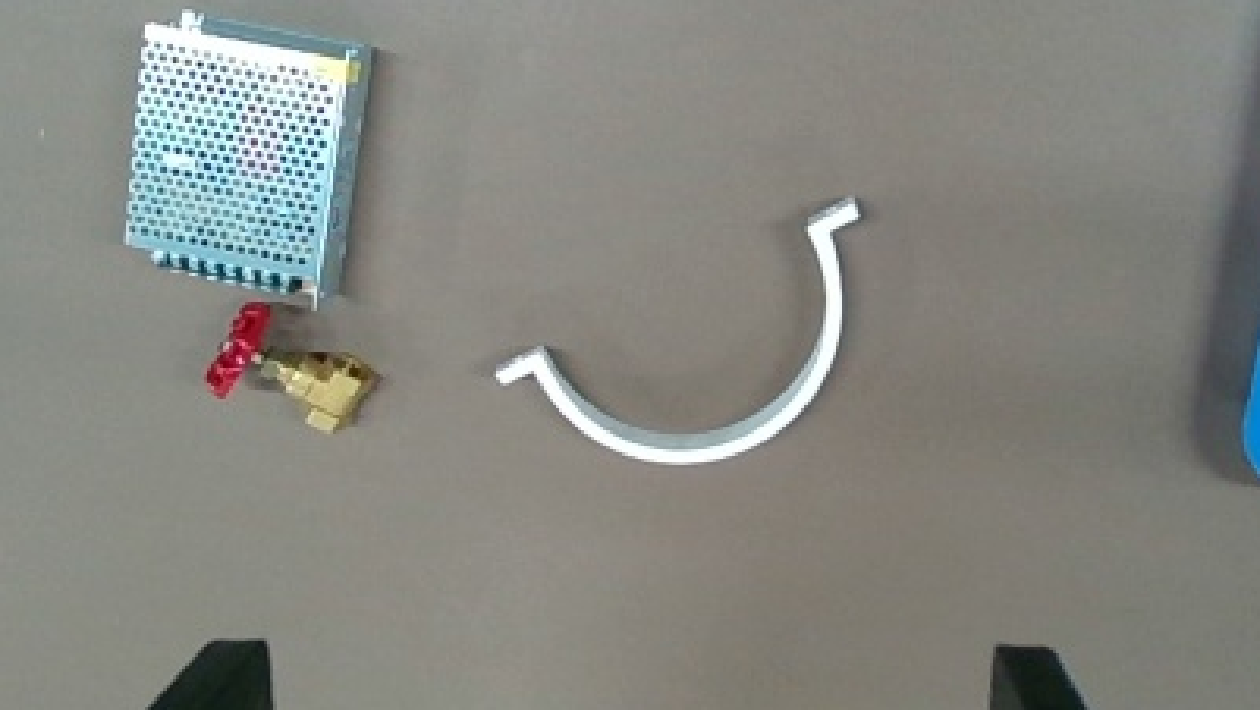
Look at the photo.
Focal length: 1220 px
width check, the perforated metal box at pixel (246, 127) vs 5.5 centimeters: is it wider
yes

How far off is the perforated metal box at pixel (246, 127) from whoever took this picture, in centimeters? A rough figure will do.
58 centimeters

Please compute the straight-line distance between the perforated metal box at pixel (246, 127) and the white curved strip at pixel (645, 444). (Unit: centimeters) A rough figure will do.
25 centimeters

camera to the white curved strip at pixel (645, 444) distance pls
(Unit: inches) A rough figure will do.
24 inches

